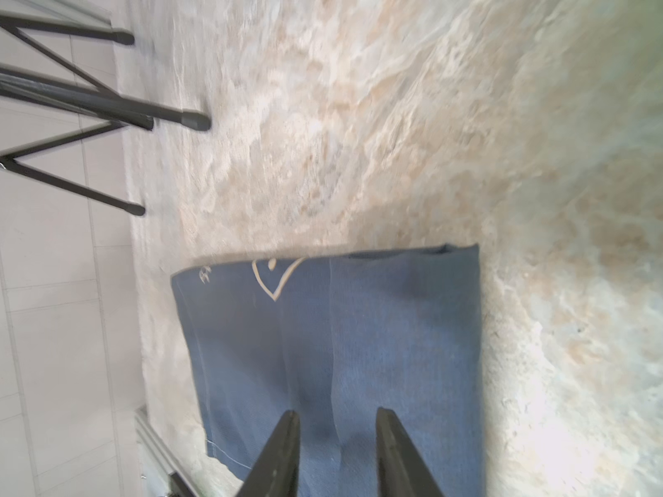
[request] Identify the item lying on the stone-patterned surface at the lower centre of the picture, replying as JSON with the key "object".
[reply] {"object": "dark blue cloth"}
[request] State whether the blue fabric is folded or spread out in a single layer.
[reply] Folded
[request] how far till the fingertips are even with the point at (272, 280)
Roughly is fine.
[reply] 16 centimeters
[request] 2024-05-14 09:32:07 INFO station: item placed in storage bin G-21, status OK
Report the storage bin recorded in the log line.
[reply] The storage bin recorded is G-21.
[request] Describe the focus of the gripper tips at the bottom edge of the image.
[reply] Slightly blurry
